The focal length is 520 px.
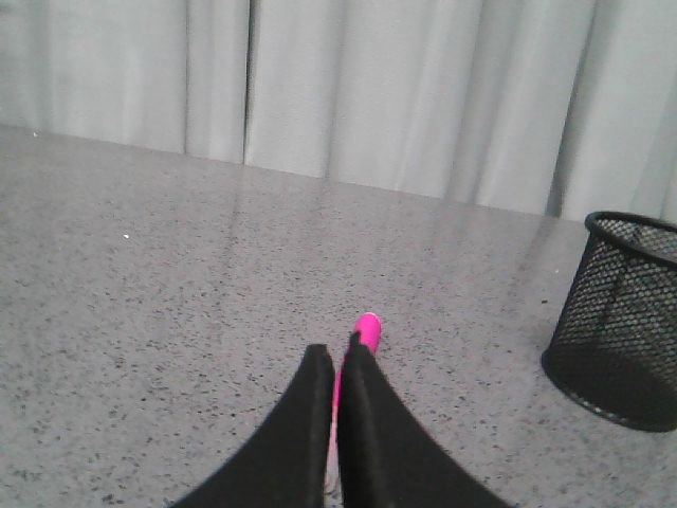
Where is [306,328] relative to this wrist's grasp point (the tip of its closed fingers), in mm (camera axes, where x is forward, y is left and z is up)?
(200, 20, -25)

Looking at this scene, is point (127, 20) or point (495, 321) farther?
point (127, 20)

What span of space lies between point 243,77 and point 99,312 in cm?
38.9

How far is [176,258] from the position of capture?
0.37 metres

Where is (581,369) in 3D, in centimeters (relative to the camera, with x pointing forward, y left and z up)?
(29.9, -13.8, -7.8)

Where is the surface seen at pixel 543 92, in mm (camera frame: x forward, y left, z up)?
(623, -242, 166)

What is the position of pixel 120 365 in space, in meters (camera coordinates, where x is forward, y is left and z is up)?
(0.255, 0.106, -0.064)

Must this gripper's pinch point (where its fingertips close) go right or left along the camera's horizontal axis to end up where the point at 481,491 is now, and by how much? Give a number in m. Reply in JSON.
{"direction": "right", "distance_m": 0.018}

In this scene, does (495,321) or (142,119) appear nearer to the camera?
(495,321)

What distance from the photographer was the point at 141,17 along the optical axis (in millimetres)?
583

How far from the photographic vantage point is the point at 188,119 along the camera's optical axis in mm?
628

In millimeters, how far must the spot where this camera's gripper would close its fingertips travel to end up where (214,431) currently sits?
133

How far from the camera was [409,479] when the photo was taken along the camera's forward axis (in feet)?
0.22

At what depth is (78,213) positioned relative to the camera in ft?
1.38

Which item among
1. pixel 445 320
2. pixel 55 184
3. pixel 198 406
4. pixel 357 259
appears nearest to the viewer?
pixel 198 406

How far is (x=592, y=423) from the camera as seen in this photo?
0.28 m

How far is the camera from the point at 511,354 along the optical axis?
33.3 cm

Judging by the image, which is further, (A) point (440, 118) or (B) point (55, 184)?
(A) point (440, 118)

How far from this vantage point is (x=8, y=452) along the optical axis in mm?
197

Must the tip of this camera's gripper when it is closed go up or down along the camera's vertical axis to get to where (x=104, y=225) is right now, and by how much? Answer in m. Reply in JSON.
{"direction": "up", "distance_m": 0.038}

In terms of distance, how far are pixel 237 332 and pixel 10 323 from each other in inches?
4.53

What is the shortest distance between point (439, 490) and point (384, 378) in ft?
0.11

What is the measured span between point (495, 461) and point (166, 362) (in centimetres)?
16.4

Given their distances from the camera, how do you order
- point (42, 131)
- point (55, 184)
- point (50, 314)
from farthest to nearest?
point (42, 131) > point (55, 184) > point (50, 314)

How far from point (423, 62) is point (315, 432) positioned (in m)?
0.58

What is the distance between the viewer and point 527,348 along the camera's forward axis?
0.34 meters
